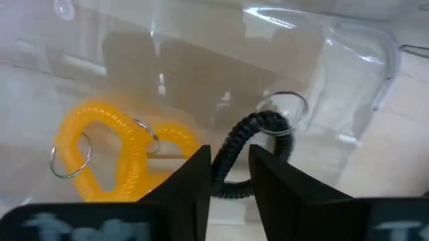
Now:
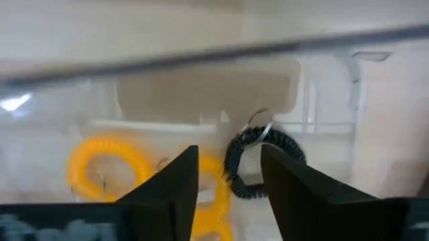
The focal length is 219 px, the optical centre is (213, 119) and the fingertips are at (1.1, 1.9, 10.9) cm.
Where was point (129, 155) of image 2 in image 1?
[121, 125]
